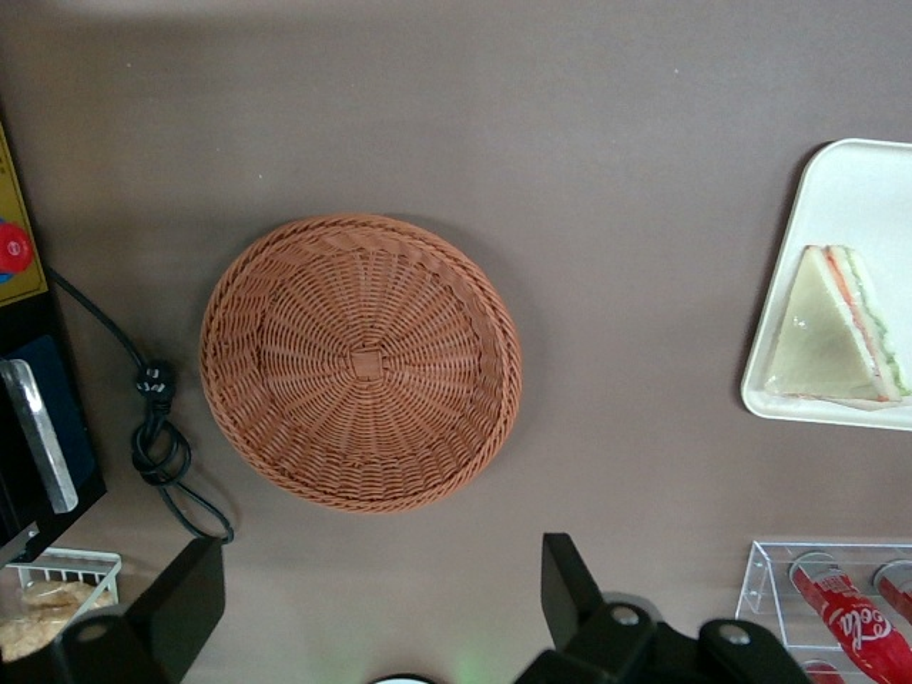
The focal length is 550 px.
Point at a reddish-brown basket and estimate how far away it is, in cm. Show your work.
Location: (359, 355)
Edge pixels: (201, 363), (520, 363)
Size in pixels = 520 - 201 = 319 px
True size ≈ 28.9 cm
Depth = focal length * true size / size in pixels = 550 * 28.9 / 319 = 49.8 cm
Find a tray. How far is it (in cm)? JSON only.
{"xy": [852, 200], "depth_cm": 49.1}
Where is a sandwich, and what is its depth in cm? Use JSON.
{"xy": [834, 355], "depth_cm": 47.4}
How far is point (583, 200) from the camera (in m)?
0.50
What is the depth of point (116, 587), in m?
0.66
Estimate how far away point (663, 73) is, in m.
0.46
